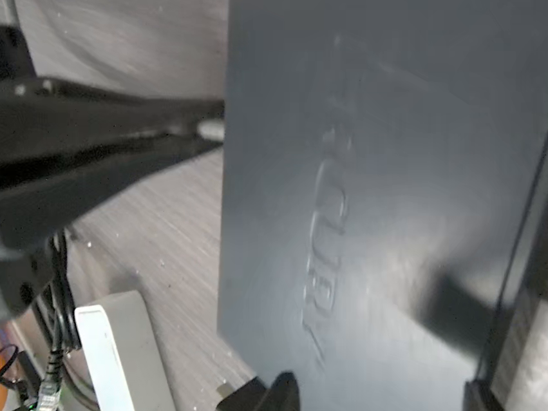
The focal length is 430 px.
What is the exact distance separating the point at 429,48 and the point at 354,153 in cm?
3.1

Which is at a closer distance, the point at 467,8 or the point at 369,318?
the point at 467,8

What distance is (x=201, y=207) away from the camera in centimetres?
22.5

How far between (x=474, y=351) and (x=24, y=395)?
66.5cm

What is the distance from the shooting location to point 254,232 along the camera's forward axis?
0.146 m

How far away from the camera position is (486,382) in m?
0.090

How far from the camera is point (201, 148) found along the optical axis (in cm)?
17.5

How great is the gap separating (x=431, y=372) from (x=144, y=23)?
199mm

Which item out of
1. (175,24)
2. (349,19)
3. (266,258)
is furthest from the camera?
(175,24)

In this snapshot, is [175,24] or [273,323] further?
[175,24]

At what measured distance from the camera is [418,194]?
0.301 ft

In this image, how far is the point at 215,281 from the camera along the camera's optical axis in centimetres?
23.1

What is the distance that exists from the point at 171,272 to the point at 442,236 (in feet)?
0.665

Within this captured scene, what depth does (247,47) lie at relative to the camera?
128mm

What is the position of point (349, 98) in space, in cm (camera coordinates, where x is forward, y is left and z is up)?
(10.2, -1.8, 2.4)

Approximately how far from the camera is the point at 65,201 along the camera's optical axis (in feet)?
0.539

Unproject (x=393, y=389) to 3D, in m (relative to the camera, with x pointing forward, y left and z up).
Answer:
(0.111, -0.031, -0.044)

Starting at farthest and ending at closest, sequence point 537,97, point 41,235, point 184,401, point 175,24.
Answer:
point 184,401 → point 175,24 → point 41,235 → point 537,97

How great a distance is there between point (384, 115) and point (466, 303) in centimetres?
4.2

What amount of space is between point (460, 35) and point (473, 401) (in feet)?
0.224

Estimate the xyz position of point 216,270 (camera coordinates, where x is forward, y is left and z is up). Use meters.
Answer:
(0.229, 0.025, -0.028)

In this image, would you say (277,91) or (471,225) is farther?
(277,91)

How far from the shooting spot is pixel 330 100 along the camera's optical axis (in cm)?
10.7
